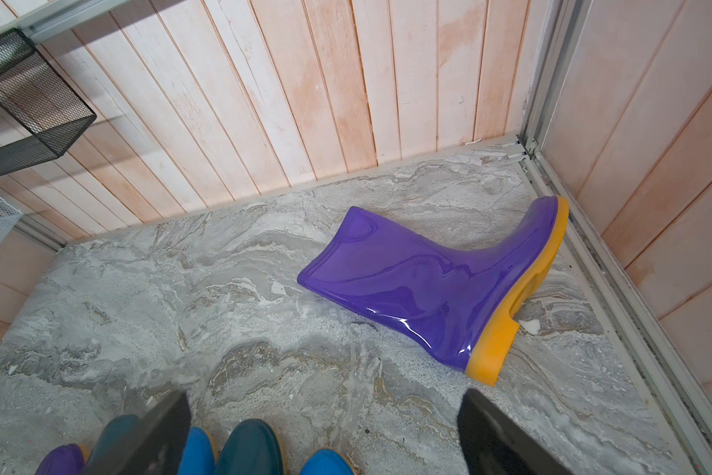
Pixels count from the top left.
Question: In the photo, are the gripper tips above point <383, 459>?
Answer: yes

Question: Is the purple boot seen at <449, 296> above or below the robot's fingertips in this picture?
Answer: above

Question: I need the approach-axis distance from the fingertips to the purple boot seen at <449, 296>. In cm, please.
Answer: 21.8

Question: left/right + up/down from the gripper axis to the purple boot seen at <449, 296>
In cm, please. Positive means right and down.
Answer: (+14.5, +11.7)

